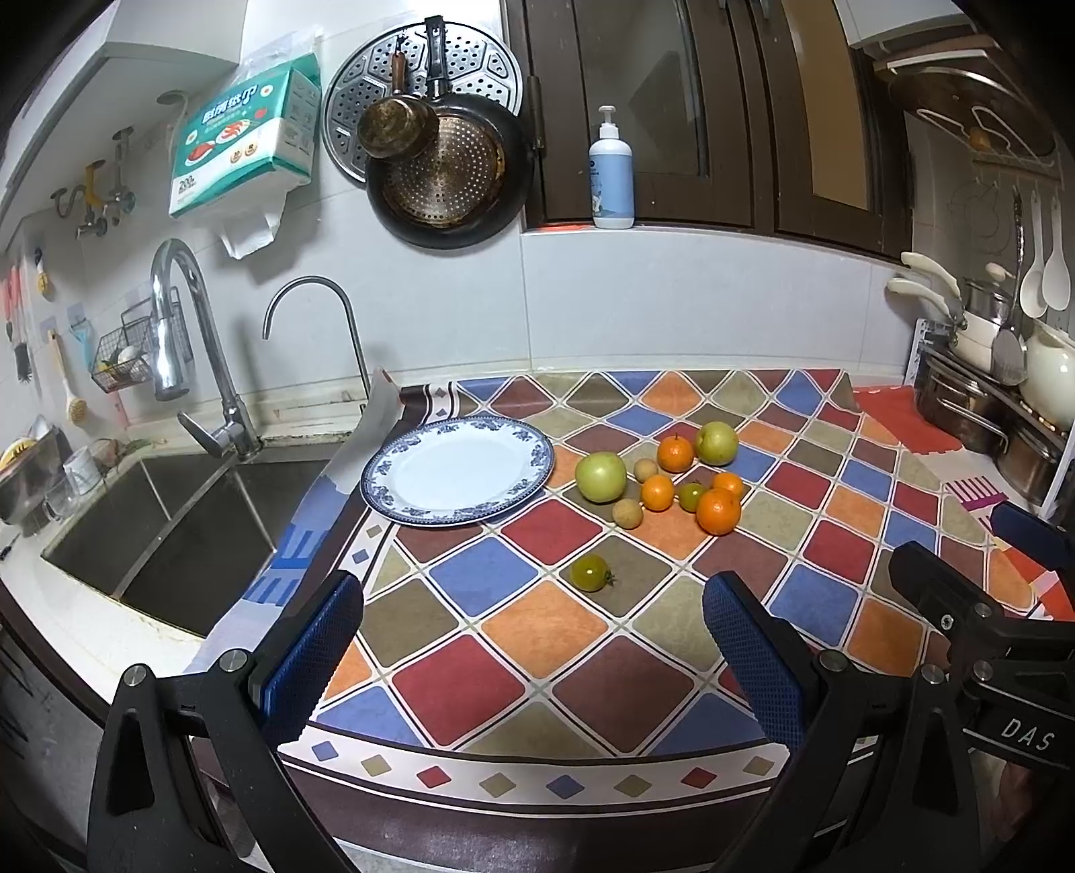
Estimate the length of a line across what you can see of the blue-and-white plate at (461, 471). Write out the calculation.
Physical size ≈ 21.8 cm
Edge pixels: (361, 487), (553, 455)
Size in pixels = √((553 - 361)² + (487 - 455)²) = 195 px
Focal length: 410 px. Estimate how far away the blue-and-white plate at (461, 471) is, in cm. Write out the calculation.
Distance = focal length × physical size / size in pixels = 410 × 21.8 / 195 = 45.8 cm
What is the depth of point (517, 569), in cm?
33.4
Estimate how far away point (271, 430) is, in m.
0.64
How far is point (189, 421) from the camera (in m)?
0.49
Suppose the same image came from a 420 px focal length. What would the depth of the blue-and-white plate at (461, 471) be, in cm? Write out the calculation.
Distance = focal length × physical size / size in pixels = 420 × 21.8 / 195 = 47.0 cm
